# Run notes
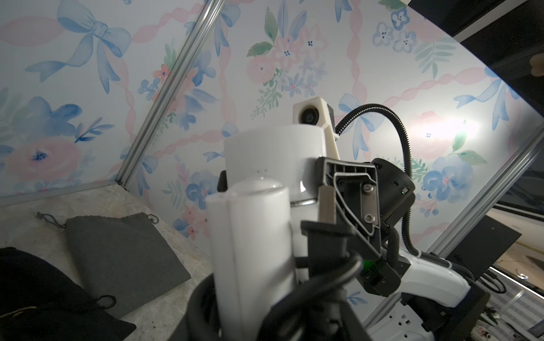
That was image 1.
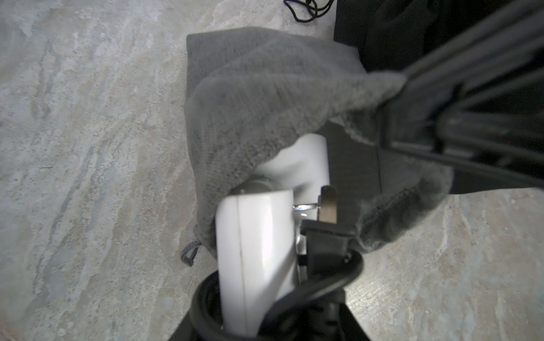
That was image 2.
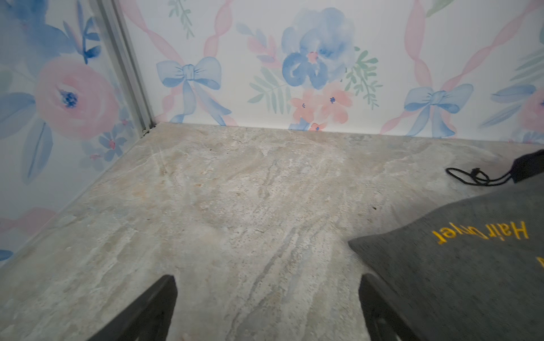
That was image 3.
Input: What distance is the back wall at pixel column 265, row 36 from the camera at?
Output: 38.6 cm
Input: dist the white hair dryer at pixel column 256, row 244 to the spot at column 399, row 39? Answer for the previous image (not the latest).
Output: 21.4 cm
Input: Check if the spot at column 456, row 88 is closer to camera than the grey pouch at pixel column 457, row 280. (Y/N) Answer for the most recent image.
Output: N
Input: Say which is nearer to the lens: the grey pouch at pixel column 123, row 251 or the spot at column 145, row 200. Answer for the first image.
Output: The grey pouch at pixel column 123, row 251
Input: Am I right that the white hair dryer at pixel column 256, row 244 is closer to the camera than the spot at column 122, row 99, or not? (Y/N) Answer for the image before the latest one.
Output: Y
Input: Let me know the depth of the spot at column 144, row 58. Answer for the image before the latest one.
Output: 23.8 cm
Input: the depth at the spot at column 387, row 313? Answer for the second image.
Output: 20.1 cm
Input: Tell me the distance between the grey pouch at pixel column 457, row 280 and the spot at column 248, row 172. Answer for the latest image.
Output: 25.9 cm
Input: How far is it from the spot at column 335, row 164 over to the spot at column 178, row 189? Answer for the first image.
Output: 70.9 cm
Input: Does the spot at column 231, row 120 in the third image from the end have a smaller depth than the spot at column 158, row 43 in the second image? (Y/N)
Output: N
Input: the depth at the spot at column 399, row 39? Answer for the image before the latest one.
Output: 17.4 cm
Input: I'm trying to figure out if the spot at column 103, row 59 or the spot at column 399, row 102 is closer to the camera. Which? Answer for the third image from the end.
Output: The spot at column 103, row 59
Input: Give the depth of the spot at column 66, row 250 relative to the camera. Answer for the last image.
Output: 20.6 cm
